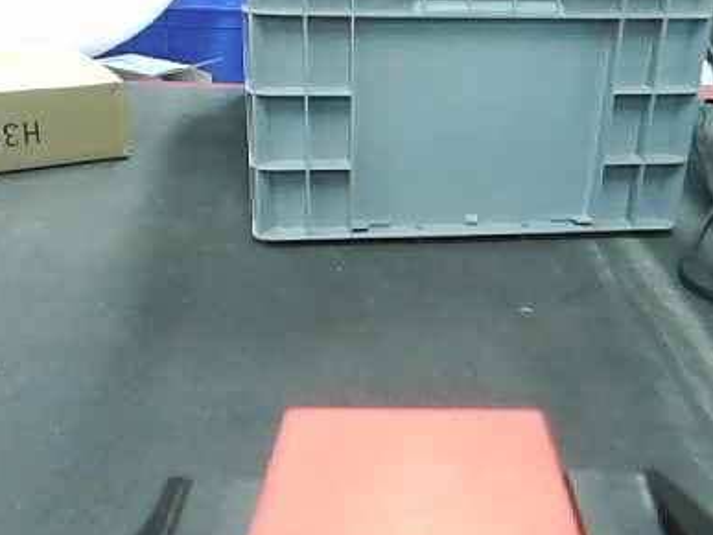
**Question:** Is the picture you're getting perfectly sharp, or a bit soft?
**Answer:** It's a bit soft and grainy, with little fine detail.

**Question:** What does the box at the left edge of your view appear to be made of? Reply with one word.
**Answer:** Cardboard

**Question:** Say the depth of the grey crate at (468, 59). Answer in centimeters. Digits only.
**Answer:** 76.4

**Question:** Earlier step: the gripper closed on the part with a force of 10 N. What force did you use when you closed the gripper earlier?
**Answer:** I closed the gripper with a force of 10 N.

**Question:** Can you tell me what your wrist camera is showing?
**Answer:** A red block sits close to the camera on a dark surface, with a large grey-blue crate behind it, part of a cardboard box on the left and something bright blue in the background.

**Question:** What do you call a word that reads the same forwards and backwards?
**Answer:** A palindrome

